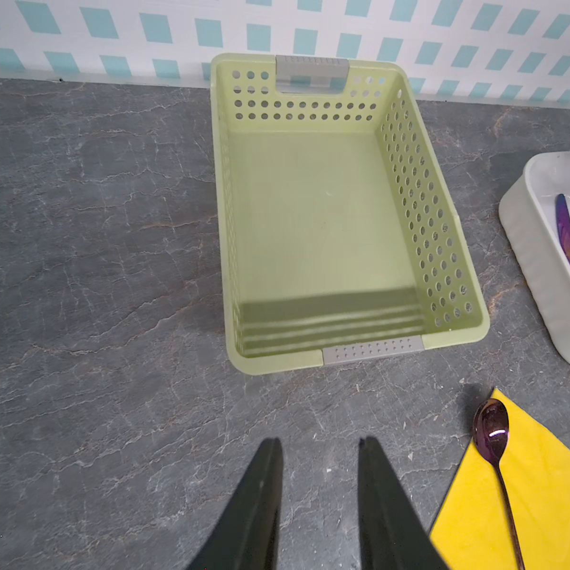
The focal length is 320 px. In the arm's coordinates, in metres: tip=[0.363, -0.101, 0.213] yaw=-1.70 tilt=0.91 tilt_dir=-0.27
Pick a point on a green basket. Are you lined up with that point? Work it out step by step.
Green basket: at (414, 197)
Going straight down, the gripper lands at: (275, 442)
Offset right in the picture ≈ 0.136 m
Offset up in the picture ≈ 0.222 m
Picture right, in the arm's axes = (cos(yaw), sin(yaw)) = (cos(-1.70), sin(-1.70)) = (-0.129, -0.992)
Picture up, in the arm's axes = (-sin(yaw), cos(yaw)) = (0.992, -0.129)
Move = offset right × picture right + offset up × picture up = 0.136 × (-0.129, -0.992) + 0.222 × (0.992, -0.129) = (0.203, -0.164) m
New position = tip + move = (0.363, -0.101) + (0.203, -0.164) = (0.566, -0.265) m
Length of the move = √(0.203² + (-0.164)²) = 0.261 m
Lined up (within 0.02 m)? 0.261 ≥ 0.02, so no
